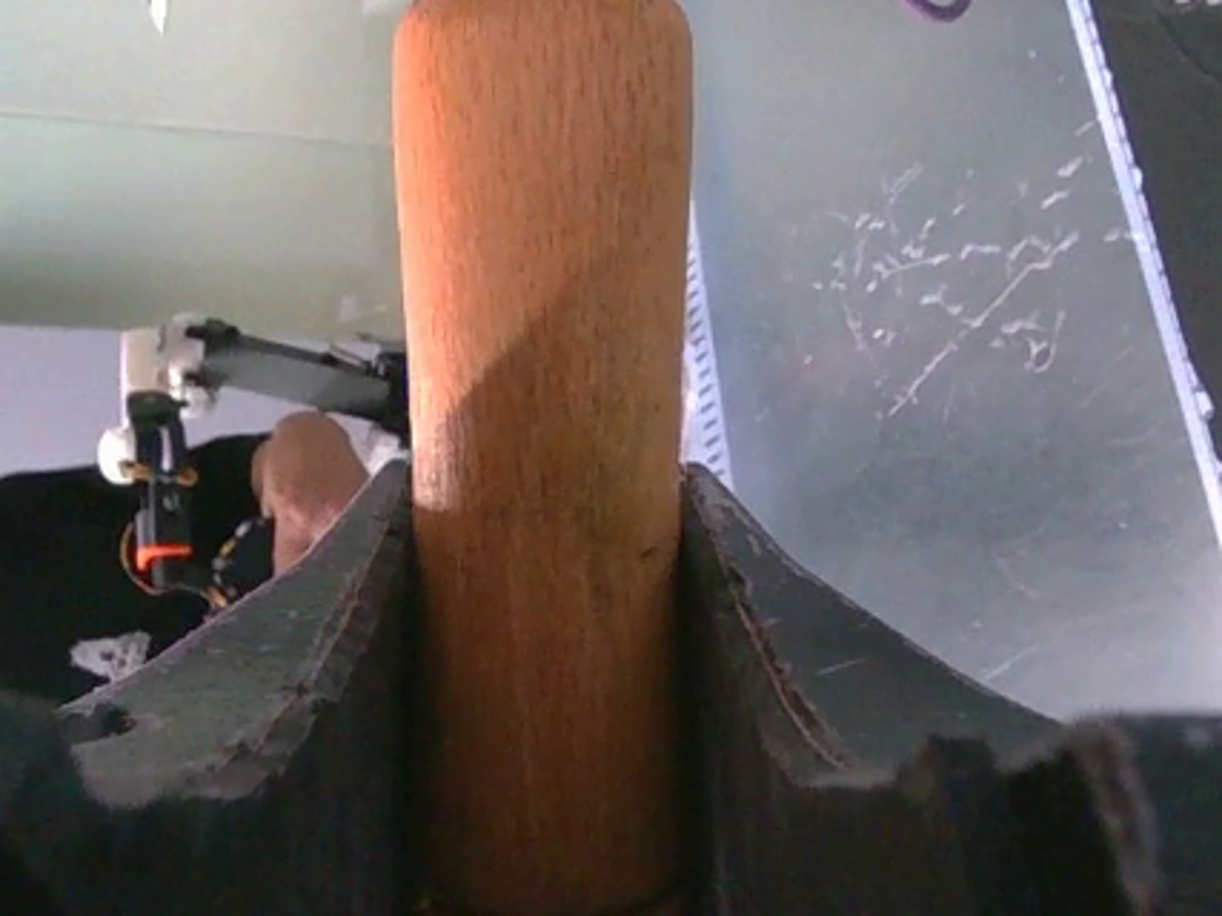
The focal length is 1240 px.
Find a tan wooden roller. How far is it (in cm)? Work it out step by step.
Position in the image: (542, 58)
Opposite edges: (413, 489), (676, 489)
Size in pixels = 676 - 413 = 263 px
Real size ≈ 2.5 cm
Distance from the camera = focal length · real size / size in pixels = 1240 · 2.5 / 263 = 11.8 cm
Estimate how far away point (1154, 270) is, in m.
0.449
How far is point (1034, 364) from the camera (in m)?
0.505
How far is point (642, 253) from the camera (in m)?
0.112
